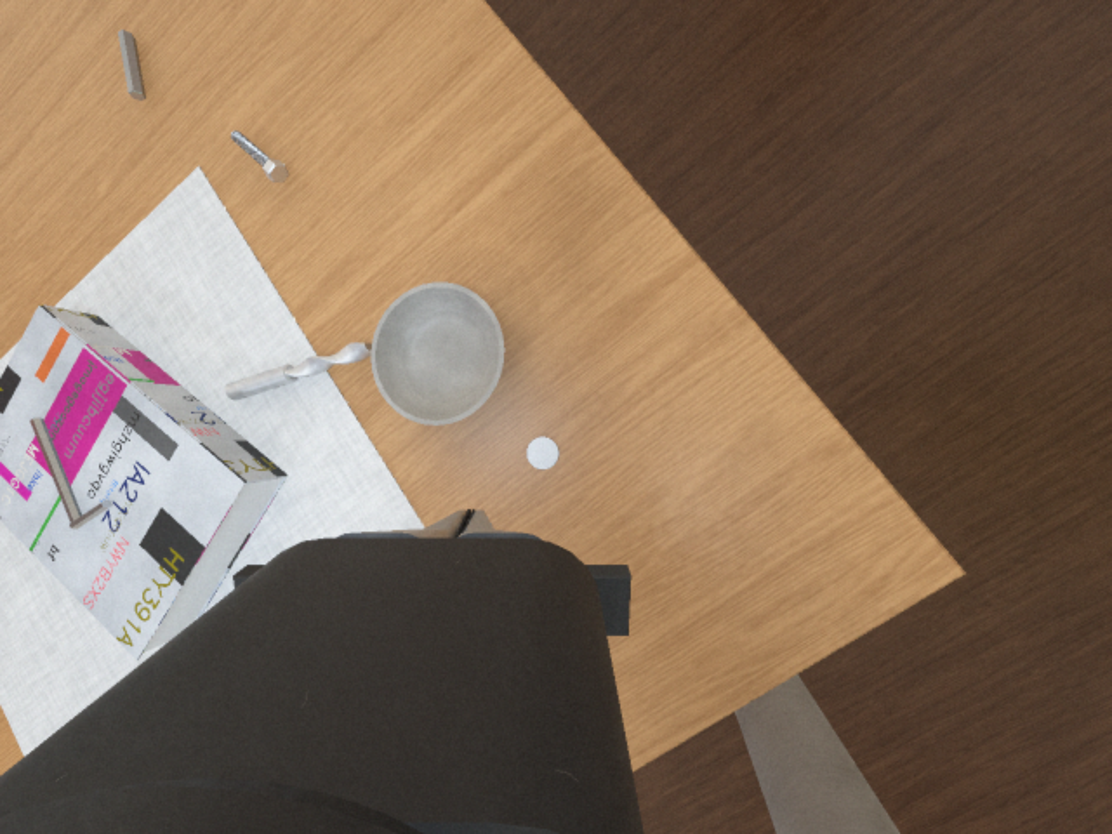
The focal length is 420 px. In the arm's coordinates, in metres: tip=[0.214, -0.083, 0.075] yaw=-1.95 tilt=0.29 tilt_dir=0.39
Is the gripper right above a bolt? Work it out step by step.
Bolt: pixel (259, 157)
Spot straight below the gripper: (539, 480)
Gap right in the image ~ -0.194 m
Gap up in the image ~ 0.214 m
Image right, in the arm's axes = (cos(yaw), sin(yaw)) = (cos(-1.95), sin(-1.95)) = (-0.370, -0.929)
Image up, in the arm's axes = (-sin(yaw), cos(yaw)) = (0.929, -0.370)
Move = gap right * image right + gap up * image up = -0.194 * (-0.370, -0.929) + 0.214 * (0.929, -0.370) = (0.271, 0.101) m
Goal = tip + move = (0.214, -0.083) + (0.271, 0.101) = (0.485, 0.018) m
Distance to move = sqrt(0.271**2 + 0.101**2) = 0.289 m
Lined up (within 0.02 m)? 0.289 >= 0.02, so no
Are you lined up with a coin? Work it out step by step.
Coin: pixel (542, 452)
Spot straight below the gripper: (539, 480)
Gap right in the image ~ 0.002 m
Gap up in the image ~ 0.018 m
Image right, in the arm's axes = (cos(yaw), sin(yaw)) = (cos(-1.95), sin(-1.95)) = (-0.370, -0.929)
Image up, in the arm's axes = (-sin(yaw), cos(yaw)) = (0.929, -0.370)
Move = gap right * image right + gap up * image up = 0.002 * (-0.370, -0.929) + 0.018 * (0.929, -0.370) = (0.016, -0.009) m
Goal = tip + move = (0.214, -0.083) + (0.016, -0.009) = (0.230, -0.092) m
Distance to move = sqrt(0.016**2 + (-0.009)**2) = 0.018 m
Lined up (within 0.02 m)? 0.018 < 0.02, so yes
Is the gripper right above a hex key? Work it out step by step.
Hex key: pixel (63, 478)
Spot straight below the gripper: (539, 480)
Gap right in the image ~ -0.314 m
Gap up in the image ~ -0.004 m
Image right, in the arm's axes = (cos(yaw), sin(yaw)) = (cos(-1.95), sin(-1.95)) = (-0.370, -0.929)
Image up, in the arm's axes = (-sin(yaw), cos(yaw)) = (0.929, -0.370)
Move = gap right * image right + gap up * image up = -0.314 * (-0.370, -0.929) + (-0.004) * (0.929, -0.370) = (0.112, 0.293) m
Goal = tip + move = (0.214, -0.083) + (0.112, 0.293) = (0.326, 0.210) m
Distance to move = sqrt(0.112**2 + 0.293**2) = 0.314 m
Lined up (within 0.02 m)? 0.314 >= 0.02, so no
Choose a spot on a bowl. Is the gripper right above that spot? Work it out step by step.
Bowl: pixel (436, 353)
Spot straight below the gripper: (539, 480)
Gap right in the image ~ -0.066 m
Gap up in the image ~ 0.078 m
Image right, in the arm's axes = (cos(yaw), sin(yaw)) = (cos(-1.95), sin(-1.95)) = (-0.370, -0.929)
Image up, in the arm's axes = (-sin(yaw), cos(yaw)) = (0.929, -0.370)
Move = gap right * image right + gap up * image up = -0.066 * (-0.370, -0.929) + 0.078 * (0.929, -0.370) = (0.097, 0.032) m
Goal = tip + move = (0.214, -0.083) + (0.097, 0.032) = (0.311, -0.051) m
Distance to move = sqrt(0.097**2 + 0.032**2) = 0.102 m
Lined up (within 0.02 m)? 0.102 >= 0.02, so no
